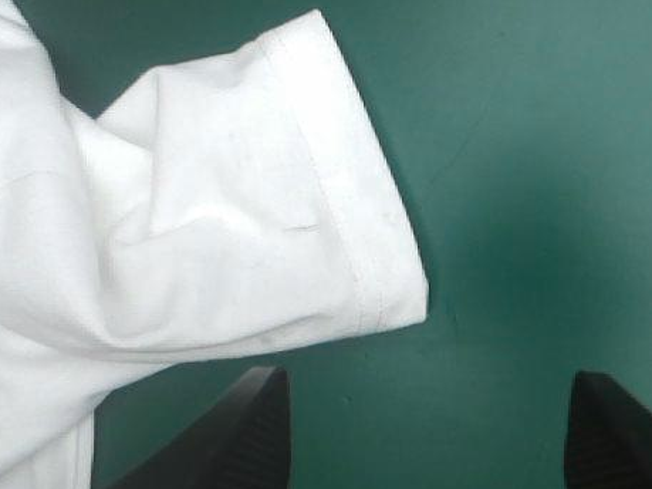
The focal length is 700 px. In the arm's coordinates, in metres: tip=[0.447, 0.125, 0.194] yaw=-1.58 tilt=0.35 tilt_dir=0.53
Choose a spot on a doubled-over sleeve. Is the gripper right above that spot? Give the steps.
Doubled-over sleeve: pixel (220, 218)
Going straight down, the gripper lands at: (485, 313)
Offset right in the picture ≈ -0.081 m
Offset up in the picture ≈ 0.030 m
Picture right, in the arm's axes = (cos(yaw), sin(yaw)) = (cos(-1.58), sin(-1.58)) = (-0.009, -1.000)
Picture up, in the arm's axes = (-sin(yaw), cos(yaw)) = (1.000, -0.009)
Move = offset right × picture right + offset up × picture up = -0.081 × (-0.009, -1.000) + 0.030 × (1.000, -0.009) = (0.031, 0.081) m
Target = tip + move = (0.447, 0.125) + (0.031, 0.081) = (0.478, 0.206) m
Length of the move = √(0.031² + 0.081²) = 0.087 m
Lined up (within 0.02 m)? 0.087 ≥ 0.02, so no
